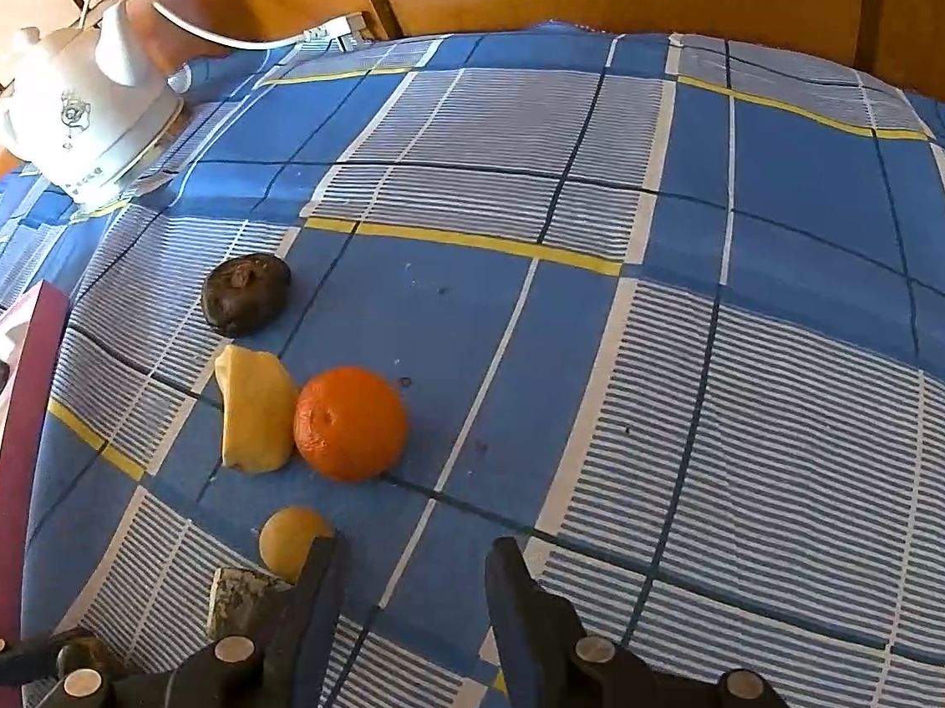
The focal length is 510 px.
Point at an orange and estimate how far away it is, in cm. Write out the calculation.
Position in the image: (351, 424)
Edge pixels: (350, 366), (350, 482)
Size in the image = 482 - 366 = 116 px
Real size ~ 3.9 cm
Depth = focal length * real size / size in the image = 510 * 3.9 / 116 = 17.1 cm
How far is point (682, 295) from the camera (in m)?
0.174
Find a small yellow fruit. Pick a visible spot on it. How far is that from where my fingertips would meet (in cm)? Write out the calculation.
Where the fingertips would meet: at (417, 555), depth ~ 12.9 cm
Small yellow fruit: at (258, 391), depth ~ 18.4 cm
Forward = object depth - fingertip depth = 18.4 - 12.9 = 5.5 cm
Right of the fingertips ~ -5.8 cm
Down from the fingertips ~ -4.5 cm
Distance = sqrt(forward**2 + right**2 + down**2) = sqrt(5.5**2 + (-5.8)**2 + (-4.5)**2) = 9.2 cm
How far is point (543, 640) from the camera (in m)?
0.079
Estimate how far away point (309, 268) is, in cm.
24.5
